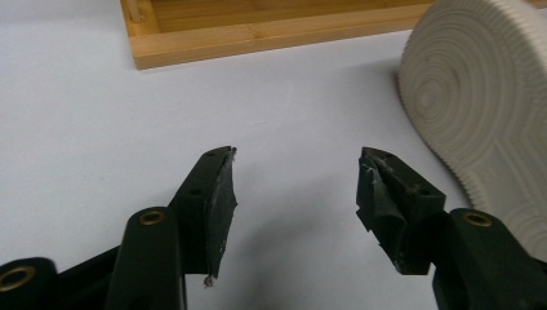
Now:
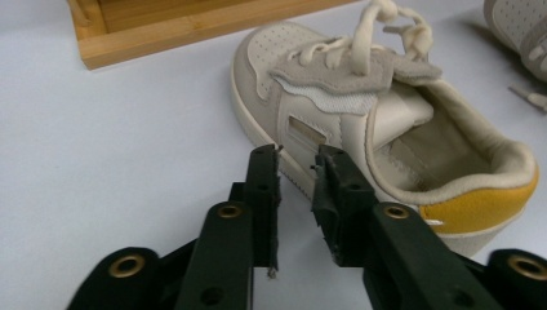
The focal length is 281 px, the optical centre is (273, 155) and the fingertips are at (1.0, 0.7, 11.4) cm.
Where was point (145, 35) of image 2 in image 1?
[201, 39]
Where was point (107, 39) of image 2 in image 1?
[161, 39]
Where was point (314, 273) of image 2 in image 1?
out of view
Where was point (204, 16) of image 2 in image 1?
[266, 25]
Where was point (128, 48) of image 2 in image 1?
[182, 51]
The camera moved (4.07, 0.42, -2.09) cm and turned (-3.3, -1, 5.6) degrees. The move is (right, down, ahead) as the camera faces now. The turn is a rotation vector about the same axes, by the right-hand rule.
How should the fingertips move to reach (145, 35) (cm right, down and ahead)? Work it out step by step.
In image 1: (201, 39)
Lens distortion: small
With the camera's turn undone = (201, 39) rotated by (3.3, 1, -5.6) degrees = (192, 28)
Shift in x = 192 - 145 = 47 px
Pixels from centre = 192 - 273 = -81 px
Depth = (focal length × move right - pixels from centre × move ahead) / shift = (281 × 4.07 - (-81) × (-2.09)) / 47 = (1143.67 - 169.29) / 47 = 974.38 / 47 = 20.7 cm
Right of the camera ≈ -9.6 cm
Down from the camera ≈ -8.9 cm
From the fingertips = (right, down, depth) - fingertips = (-9.6, -8.9, 20.7) - (1.0, 0.7, 11.4) = (-10.6, -9.6, 9.3) cm
Is that point where the fingertips would close? no
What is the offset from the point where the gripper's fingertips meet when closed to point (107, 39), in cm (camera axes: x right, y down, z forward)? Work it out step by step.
In image 1: (161, 39)
Lens distortion: small
With the camera's turn undone = (161, 39) rotated by (3.3, 1, -5.6) degrees = (152, 32)
Shift in x = 152 - 107 = 45 px
Pixels from centre = 152 - 273 = -121 px
Depth = (focal length × move right - pixels from centre × move ahead) / shift = (281 × 4.07 - (-121) × (-2.09)) / 45 = (1143.67 - 252.89) / 45 = 890.78 / 45 = 19.8 cm
Right of the camera ≈ -11.9 cm
Down from the camera ≈ -8.2 cm
From the fingertips = (right, down, depth) - fingertips = (-11.9, -8.2, 19.8) - (1.0, 0.7, 11.4) = (-12.9, -8.9, 8.4) cm
Is that point where the fingertips would close? no
